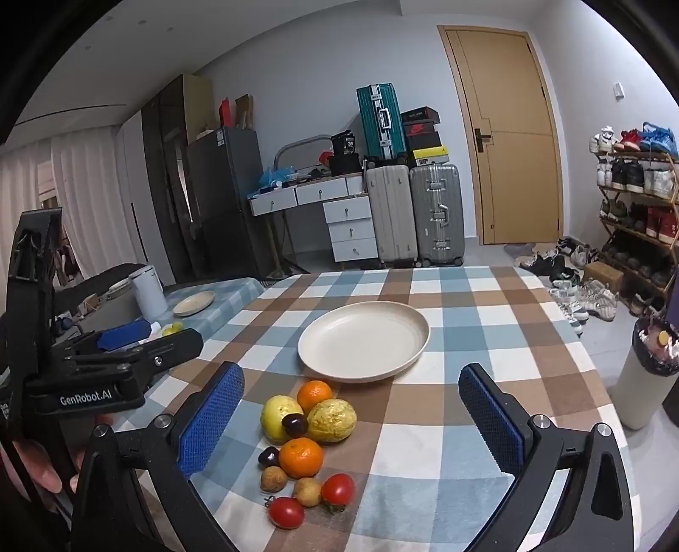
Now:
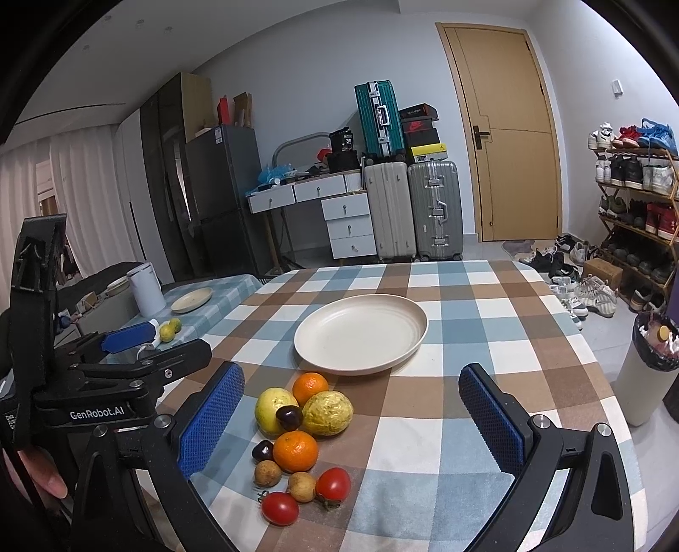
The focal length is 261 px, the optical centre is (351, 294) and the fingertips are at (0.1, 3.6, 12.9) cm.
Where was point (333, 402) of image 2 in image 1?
[338, 410]
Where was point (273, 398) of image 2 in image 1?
[279, 406]
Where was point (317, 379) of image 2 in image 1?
[321, 387]
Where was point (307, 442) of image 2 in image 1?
[312, 449]
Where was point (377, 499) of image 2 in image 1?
[378, 503]
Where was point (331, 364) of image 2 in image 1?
[335, 371]
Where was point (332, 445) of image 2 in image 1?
[336, 451]
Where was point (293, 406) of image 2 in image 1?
[298, 414]
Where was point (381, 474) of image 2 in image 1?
[384, 479]
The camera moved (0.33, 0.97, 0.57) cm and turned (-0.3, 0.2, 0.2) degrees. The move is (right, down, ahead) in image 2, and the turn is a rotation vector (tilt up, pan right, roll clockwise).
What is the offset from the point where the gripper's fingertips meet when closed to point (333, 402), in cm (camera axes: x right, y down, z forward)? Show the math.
In image 1: (338, 410)
Lens distortion: small
Corrected for the turn = (338, 410) rotated by (0.3, -0.2, -0.2) degrees = (338, 408)
Shift in y = 408 - 402 = 6 px, too small to triangulate
Depth by eye ≈ 23.1 cm
Right of the camera ≈ -1.7 cm
Down from the camera ≈ 10.3 cm
From the fingertips = (right, down, depth) - fingertips = (-1.7, 10.3, 23.1) - (0.1, 3.6, 12.9) = (-1.8, 6.7, 10.2) cm
Would the fingertips close on that exact spot? no
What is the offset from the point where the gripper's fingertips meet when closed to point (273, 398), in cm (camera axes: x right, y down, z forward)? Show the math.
In image 1: (279, 406)
Lens distortion: small
Corrected for the turn = (279, 406) rotated by (0.3, -0.2, -0.2) degrees = (279, 405)
Shift in y = 405 - 398 = 7 px, too small to triangulate
Depth by eye ≈ 24.2 cm
Right of the camera ≈ -7.9 cm
Down from the camera ≈ 10.7 cm
From the fingertips = (right, down, depth) - fingertips = (-7.9, 10.7, 24.2) - (0.1, 3.6, 12.9) = (-8.0, 7.1, 11.3) cm
Would the fingertips close on that exact spot? no
